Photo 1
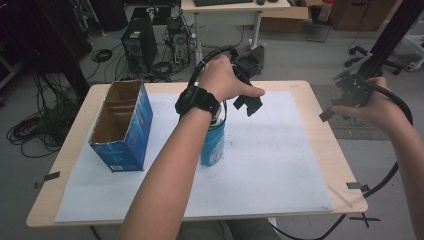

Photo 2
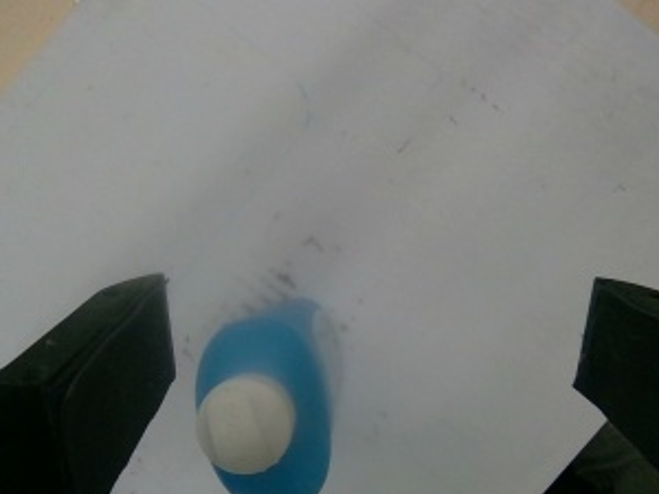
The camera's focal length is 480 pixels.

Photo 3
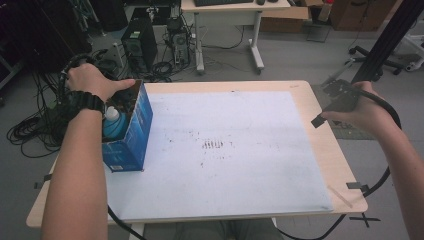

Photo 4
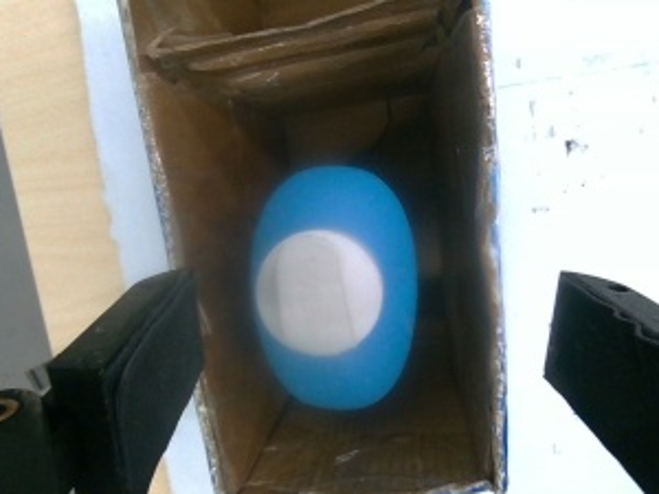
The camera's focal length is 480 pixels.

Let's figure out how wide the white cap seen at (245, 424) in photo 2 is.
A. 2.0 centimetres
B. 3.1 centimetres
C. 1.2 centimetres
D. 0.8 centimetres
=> B.
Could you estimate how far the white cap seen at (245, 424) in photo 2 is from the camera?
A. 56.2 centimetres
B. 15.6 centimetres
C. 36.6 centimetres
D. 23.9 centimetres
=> B.
